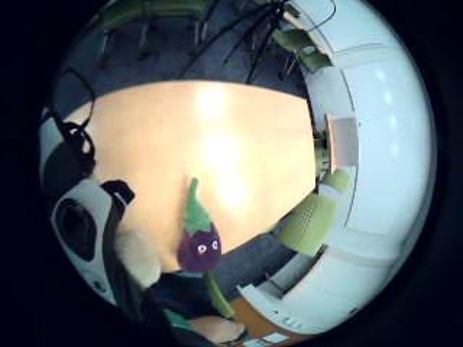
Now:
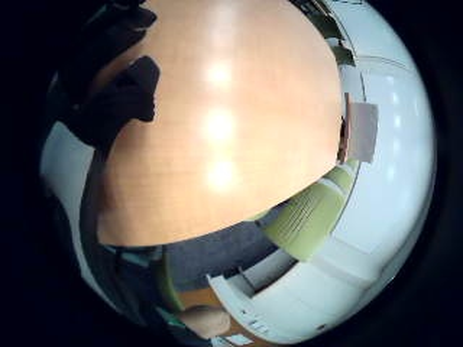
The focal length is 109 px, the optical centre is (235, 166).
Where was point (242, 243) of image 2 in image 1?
[264, 252]
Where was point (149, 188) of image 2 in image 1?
[230, 238]
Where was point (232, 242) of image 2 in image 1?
[255, 252]
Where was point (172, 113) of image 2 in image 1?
[232, 223]
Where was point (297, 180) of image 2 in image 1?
[275, 218]
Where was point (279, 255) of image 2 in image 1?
[301, 256]
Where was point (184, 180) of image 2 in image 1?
[237, 234]
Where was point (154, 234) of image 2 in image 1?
[230, 249]
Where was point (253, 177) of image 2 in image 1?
[254, 226]
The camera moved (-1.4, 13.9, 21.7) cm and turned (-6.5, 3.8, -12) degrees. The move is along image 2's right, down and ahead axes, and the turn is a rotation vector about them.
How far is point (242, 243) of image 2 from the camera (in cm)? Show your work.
In image 1: (264, 252)
Lens distortion: too large to triangulate
Estimated depth ≈ 151.8 cm
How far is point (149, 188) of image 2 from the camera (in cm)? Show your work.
In image 1: (230, 238)
Lens distortion: too large to triangulate
Estimated depth ≈ 5.6 cm
